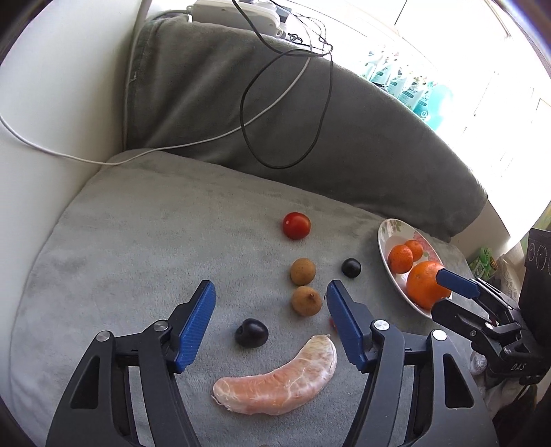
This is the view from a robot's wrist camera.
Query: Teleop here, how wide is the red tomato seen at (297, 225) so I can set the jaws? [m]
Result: 0.032m.
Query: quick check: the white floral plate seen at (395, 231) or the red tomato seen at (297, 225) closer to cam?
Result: The red tomato.
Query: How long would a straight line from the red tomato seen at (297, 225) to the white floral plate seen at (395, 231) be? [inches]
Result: 7.3in.
